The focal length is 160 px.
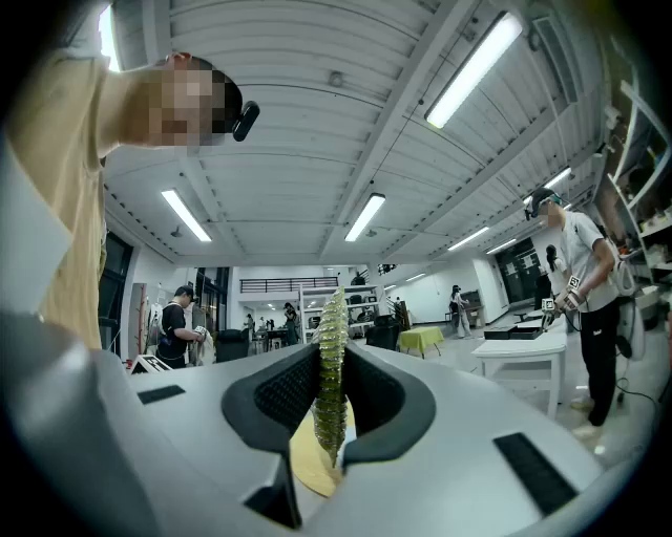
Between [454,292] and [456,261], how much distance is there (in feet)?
3.77

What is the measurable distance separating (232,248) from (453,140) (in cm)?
416.4

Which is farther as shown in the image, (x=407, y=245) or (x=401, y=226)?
(x=407, y=245)

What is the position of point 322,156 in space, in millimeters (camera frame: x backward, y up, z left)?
(-1655, 1300, 145)

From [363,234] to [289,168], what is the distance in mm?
2182

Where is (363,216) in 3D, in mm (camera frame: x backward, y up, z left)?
(-2242, 730, -422)

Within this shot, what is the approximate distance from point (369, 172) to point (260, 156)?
129.5 cm

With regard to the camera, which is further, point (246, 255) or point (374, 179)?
point (246, 255)

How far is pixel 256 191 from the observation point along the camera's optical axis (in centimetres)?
199.3

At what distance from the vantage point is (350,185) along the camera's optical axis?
203.0cm

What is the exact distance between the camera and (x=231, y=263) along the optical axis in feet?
11.79

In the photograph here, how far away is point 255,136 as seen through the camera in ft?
4.18

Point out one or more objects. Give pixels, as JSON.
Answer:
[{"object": "bumpy green-yellow cloth", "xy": [332, 361]}]

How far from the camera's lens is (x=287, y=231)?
10.062 ft

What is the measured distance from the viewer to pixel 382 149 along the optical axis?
5.124ft

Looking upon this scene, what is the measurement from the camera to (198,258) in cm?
334.4

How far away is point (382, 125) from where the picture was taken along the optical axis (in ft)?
3.97

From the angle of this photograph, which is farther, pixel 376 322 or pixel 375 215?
pixel 375 215
